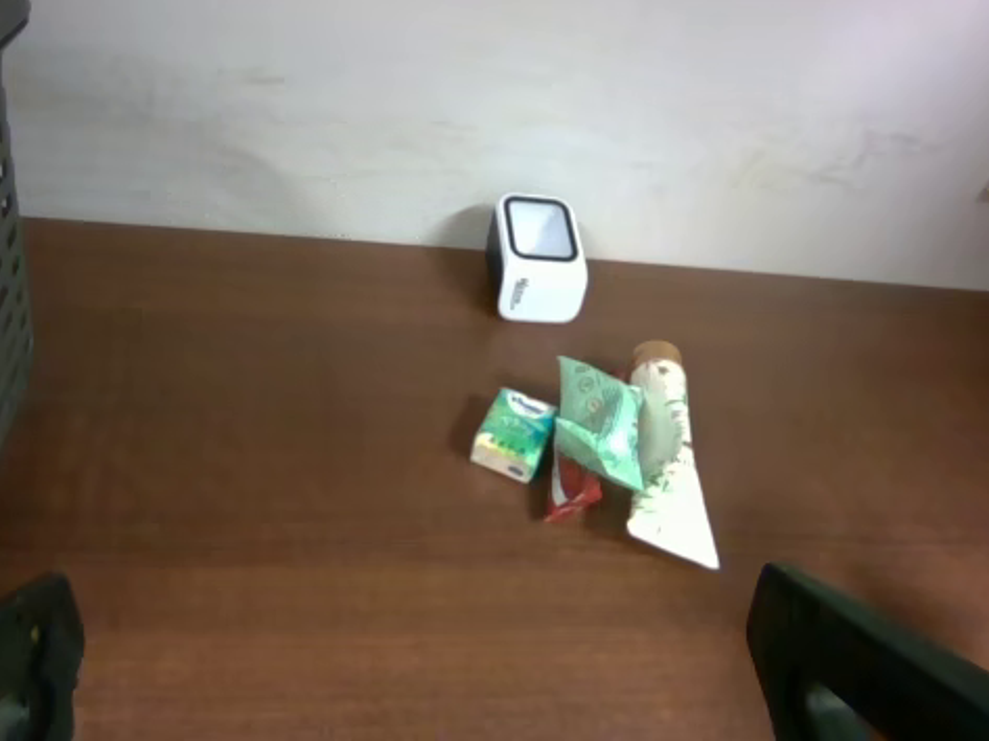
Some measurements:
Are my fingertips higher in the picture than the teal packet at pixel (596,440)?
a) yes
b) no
b
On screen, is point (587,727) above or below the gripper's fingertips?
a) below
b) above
a
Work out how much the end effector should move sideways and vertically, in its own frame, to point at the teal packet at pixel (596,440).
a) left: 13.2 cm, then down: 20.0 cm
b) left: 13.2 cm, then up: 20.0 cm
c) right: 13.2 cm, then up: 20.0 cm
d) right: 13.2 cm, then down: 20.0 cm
d
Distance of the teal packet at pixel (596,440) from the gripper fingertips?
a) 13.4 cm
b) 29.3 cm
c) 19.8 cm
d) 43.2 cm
d
